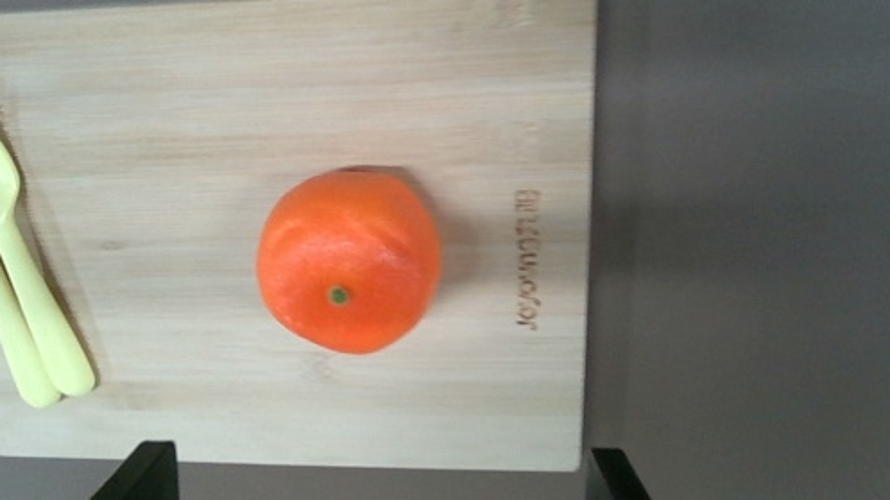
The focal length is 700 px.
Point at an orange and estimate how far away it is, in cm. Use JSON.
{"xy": [348, 260], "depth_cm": 25.8}
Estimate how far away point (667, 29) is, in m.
0.282
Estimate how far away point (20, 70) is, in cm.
30.0
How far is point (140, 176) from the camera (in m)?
0.314
